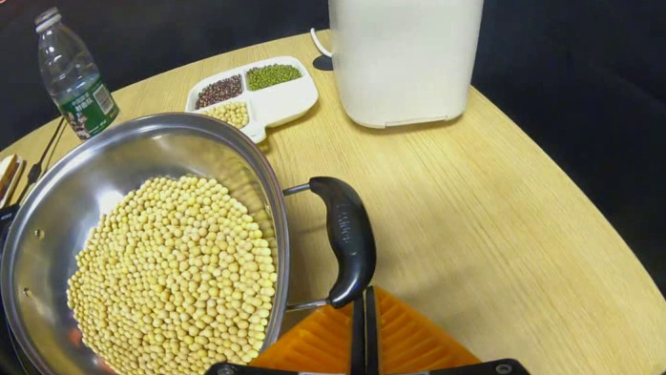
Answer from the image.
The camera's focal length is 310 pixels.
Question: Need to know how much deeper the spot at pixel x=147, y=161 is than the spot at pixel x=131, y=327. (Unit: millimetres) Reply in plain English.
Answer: 84 millimetres, approximately.

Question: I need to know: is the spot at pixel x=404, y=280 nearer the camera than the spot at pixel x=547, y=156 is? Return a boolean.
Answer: true

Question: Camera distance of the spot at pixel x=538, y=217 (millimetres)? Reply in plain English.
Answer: It's 196 millimetres away.

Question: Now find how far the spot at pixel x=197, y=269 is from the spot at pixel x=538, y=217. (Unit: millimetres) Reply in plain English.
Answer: ~257 millimetres

